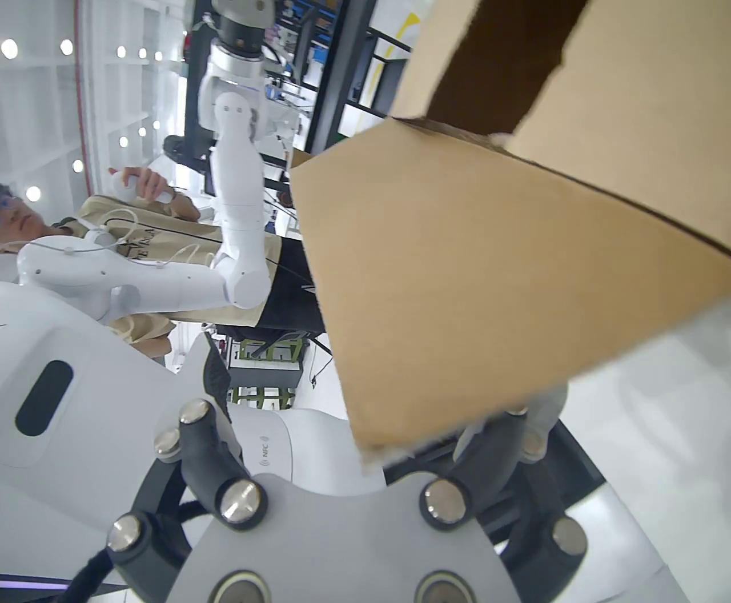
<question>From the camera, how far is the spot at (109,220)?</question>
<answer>73.2 centimetres, roughly.</answer>
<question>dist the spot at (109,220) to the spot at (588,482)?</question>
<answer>107.8 centimetres or so.</answer>
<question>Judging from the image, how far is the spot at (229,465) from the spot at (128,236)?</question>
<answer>Roughly 94.4 centimetres in a straight line.</answer>
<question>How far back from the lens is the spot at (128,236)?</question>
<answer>About 75.6 centimetres.</answer>
